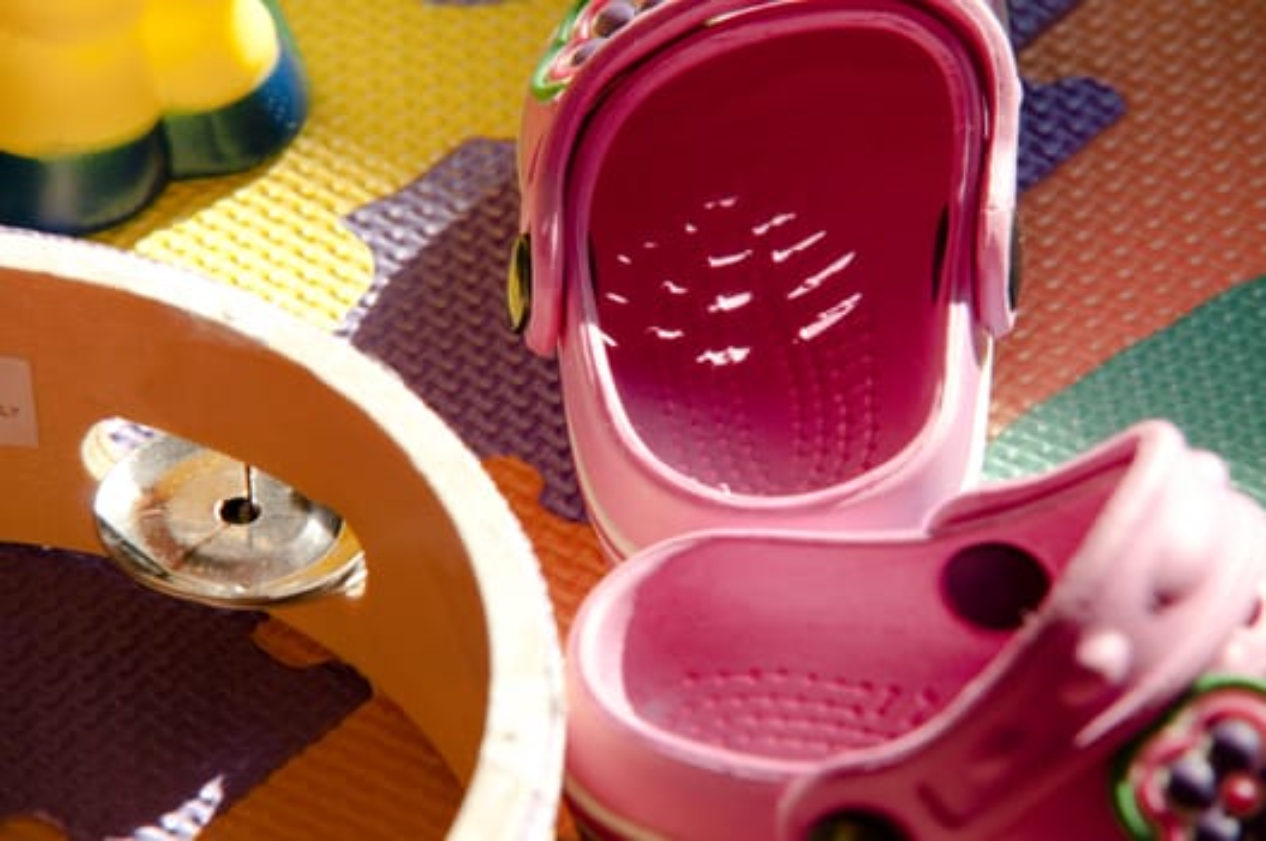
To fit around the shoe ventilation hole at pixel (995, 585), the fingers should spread 1.5 centimetres.
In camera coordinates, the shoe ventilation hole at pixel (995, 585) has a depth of 39.8 centimetres.
